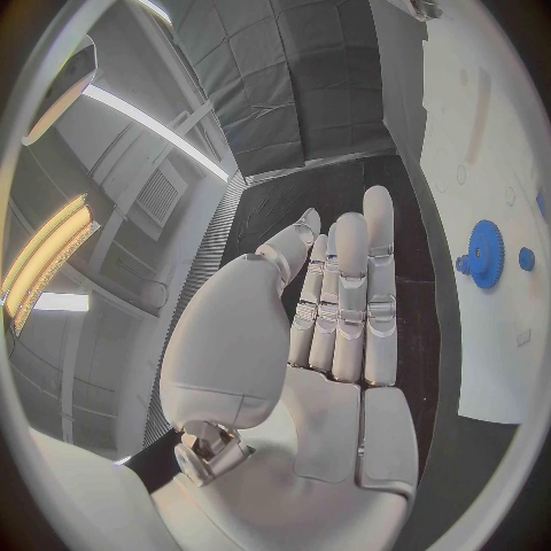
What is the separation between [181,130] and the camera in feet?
4.581

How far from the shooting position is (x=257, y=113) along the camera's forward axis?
0.922 metres

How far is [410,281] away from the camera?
577 mm

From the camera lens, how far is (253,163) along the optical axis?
1254 millimetres

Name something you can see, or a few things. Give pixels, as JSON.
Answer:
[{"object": "gear", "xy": [486, 254]}]

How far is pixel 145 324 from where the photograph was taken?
129.8 centimetres

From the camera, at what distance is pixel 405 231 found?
0.641 m

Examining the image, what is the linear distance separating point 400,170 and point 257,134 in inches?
42.08

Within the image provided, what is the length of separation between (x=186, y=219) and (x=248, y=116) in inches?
48.11

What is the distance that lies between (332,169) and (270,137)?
1.721 feet

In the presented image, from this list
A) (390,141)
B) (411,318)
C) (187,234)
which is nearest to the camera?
(411,318)

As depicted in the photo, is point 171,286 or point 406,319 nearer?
point 406,319

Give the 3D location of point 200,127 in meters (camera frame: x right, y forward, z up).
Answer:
(-1.238, 1.868, 1.891)

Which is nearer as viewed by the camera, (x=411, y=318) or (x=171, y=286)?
(x=411, y=318)

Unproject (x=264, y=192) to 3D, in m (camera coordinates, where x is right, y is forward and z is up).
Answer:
(-0.118, 1.248, 0.576)

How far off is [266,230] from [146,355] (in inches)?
64.35

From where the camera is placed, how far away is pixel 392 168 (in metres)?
0.784

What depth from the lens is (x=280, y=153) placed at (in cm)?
113.3
